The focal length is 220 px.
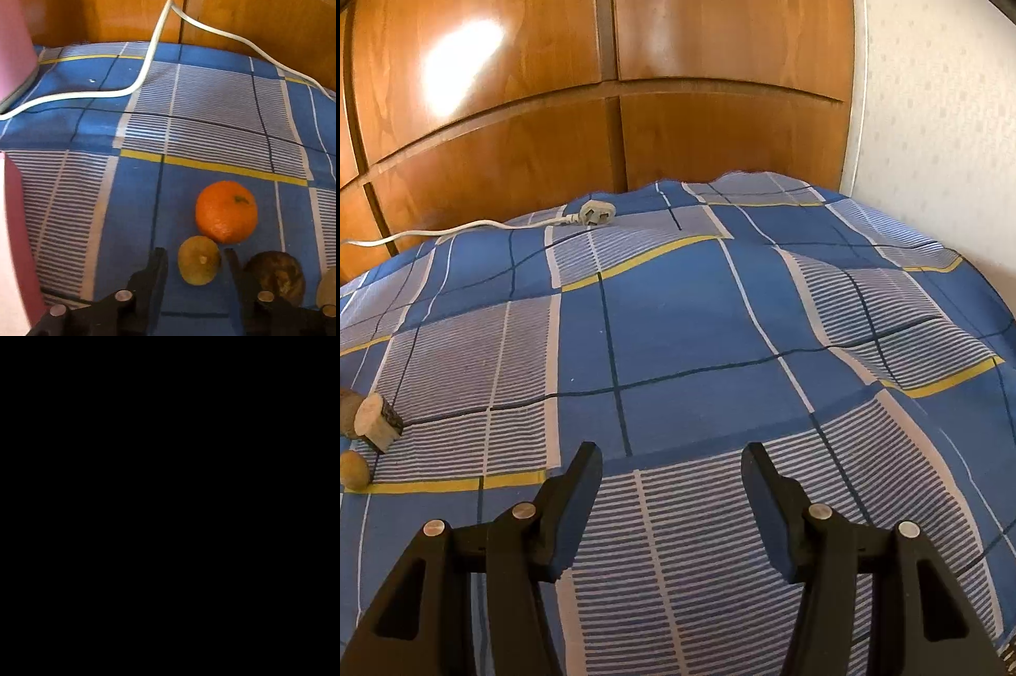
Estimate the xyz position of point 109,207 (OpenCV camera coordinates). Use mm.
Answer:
(-41, 26, 145)

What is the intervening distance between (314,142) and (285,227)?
0.395 ft

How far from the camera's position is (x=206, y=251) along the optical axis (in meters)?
0.109

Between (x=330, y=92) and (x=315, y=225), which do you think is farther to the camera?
(x=330, y=92)

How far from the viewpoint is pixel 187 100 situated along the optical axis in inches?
8.48

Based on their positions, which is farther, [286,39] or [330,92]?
[330,92]

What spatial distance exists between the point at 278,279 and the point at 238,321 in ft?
0.195

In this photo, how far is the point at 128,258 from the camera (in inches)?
4.97

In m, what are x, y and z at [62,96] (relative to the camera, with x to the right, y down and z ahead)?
(-0.111, -0.077, 0.202)

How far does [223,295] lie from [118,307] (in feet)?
0.268

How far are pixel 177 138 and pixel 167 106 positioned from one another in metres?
0.042

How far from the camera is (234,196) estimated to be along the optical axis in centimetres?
12.1

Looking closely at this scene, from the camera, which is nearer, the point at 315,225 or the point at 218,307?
the point at 218,307

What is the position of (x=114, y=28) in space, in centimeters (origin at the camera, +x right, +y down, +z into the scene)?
(-9.1, -22.3, 29.1)

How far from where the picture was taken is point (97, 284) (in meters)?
0.115

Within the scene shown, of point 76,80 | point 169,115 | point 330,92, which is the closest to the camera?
point 169,115

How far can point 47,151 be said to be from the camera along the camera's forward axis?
0.548 feet

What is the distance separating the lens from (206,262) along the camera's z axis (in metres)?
0.104

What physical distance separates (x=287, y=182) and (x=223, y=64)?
18.0 centimetres

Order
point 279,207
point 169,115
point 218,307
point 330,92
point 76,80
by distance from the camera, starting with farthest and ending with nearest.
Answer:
point 330,92 > point 76,80 > point 169,115 > point 279,207 > point 218,307

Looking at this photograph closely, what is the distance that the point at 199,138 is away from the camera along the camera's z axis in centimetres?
18.7

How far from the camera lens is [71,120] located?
18.7 centimetres

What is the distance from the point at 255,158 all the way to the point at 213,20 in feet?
0.764
